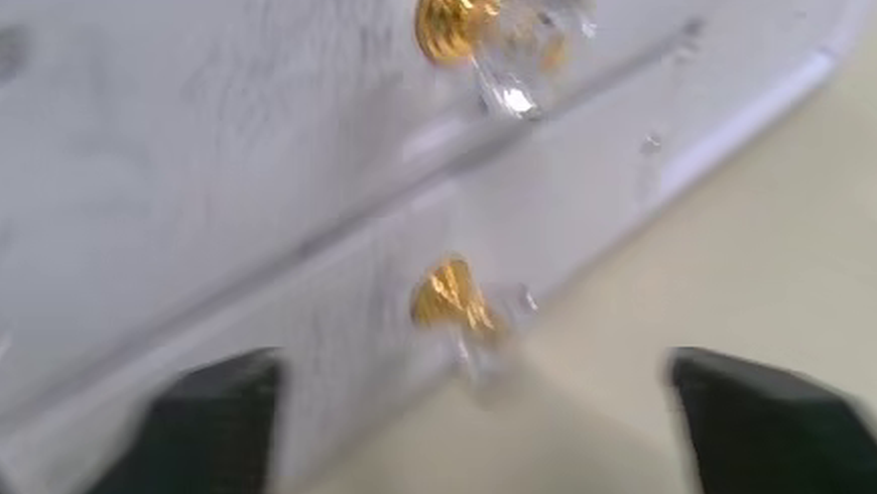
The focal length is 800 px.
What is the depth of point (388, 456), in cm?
15.5
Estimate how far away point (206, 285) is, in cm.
9.7
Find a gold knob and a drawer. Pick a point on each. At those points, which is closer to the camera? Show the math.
Gold knob: pixel (446, 299), depth: about 13.7 cm
Drawer: pixel (69, 103), depth: about 7.1 cm
Depths: 7.1 < 13.7
Answer: drawer
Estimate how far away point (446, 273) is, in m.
0.136
